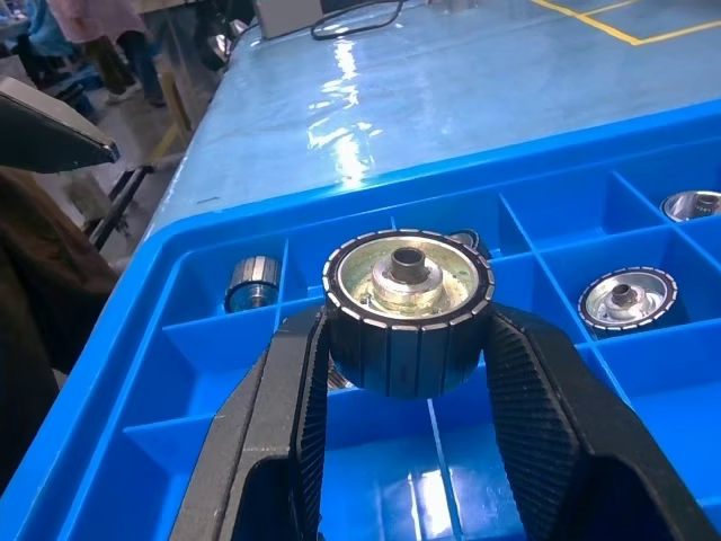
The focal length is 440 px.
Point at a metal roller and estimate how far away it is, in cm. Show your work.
Location: (409, 292)
Endpoints: (328, 313), (488, 313)
Apparent size = 488 - 328 = 160 px
Real size ≈ 3.3 cm
Distance = focal length * real size / apparent size = 440 * 3.3 / 160 = 9.1 cm
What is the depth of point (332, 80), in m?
0.579
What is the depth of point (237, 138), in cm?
50.0
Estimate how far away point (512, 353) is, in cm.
8.2
